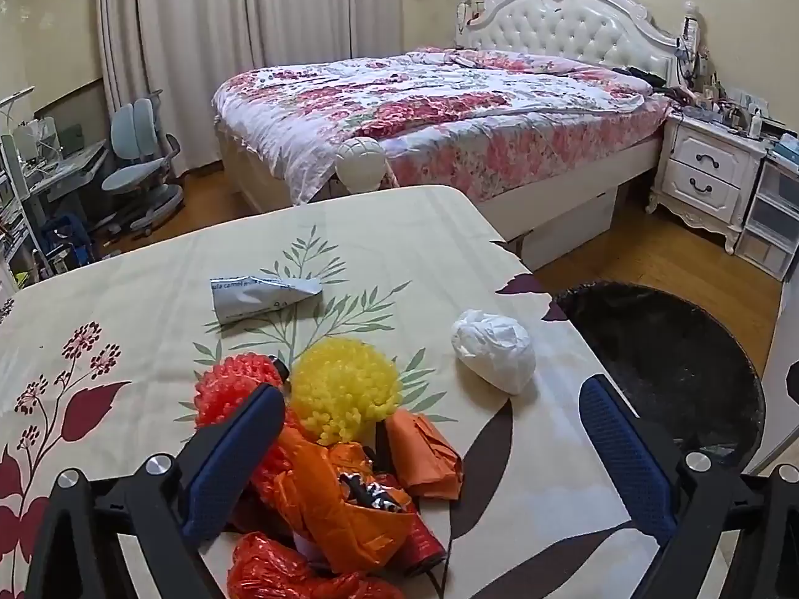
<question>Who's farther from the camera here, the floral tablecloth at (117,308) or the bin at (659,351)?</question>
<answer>The bin, by depth.</answer>
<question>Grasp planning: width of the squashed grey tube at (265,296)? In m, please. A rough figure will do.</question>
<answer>Approximately 0.03 meters.</answer>
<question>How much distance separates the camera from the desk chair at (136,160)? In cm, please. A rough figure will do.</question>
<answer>Close to 184 centimeters.</answer>
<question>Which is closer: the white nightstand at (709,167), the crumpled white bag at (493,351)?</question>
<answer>Should be the crumpled white bag.</answer>
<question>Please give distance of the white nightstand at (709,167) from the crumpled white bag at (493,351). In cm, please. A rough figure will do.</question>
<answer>181 centimeters</answer>
